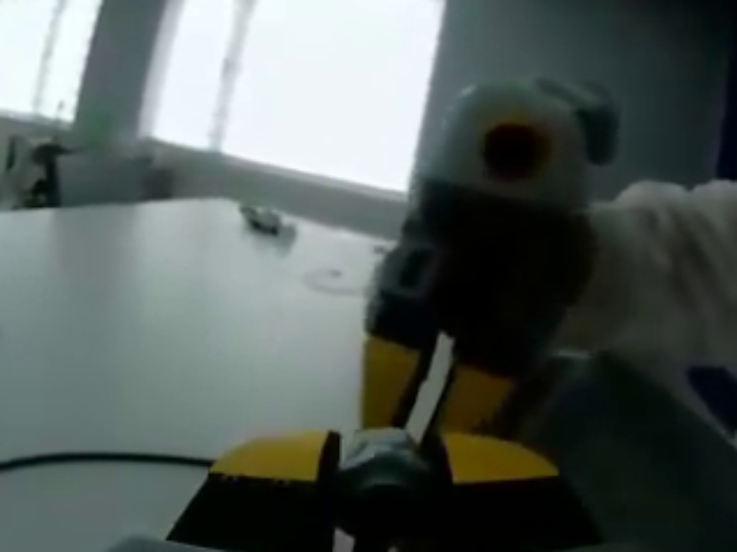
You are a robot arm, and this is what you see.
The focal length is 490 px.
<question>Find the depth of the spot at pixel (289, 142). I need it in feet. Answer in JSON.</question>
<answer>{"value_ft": 8.2}</answer>
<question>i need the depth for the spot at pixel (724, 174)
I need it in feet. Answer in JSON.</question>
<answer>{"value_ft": 6.1}</answer>
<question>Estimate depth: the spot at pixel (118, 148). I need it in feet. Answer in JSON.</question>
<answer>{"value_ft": 8.8}</answer>
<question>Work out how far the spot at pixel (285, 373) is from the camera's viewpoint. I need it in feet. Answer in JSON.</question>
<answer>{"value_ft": 2.2}</answer>
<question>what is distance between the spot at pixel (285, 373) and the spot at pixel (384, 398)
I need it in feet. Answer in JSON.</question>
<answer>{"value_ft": 1.8}</answer>
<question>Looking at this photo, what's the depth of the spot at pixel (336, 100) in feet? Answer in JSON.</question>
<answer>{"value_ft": 7.9}</answer>
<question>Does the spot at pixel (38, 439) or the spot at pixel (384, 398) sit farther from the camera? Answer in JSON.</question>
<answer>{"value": "spot at pixel (38, 439)"}</answer>
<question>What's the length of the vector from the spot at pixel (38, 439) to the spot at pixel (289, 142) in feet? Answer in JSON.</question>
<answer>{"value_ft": 7.5}</answer>
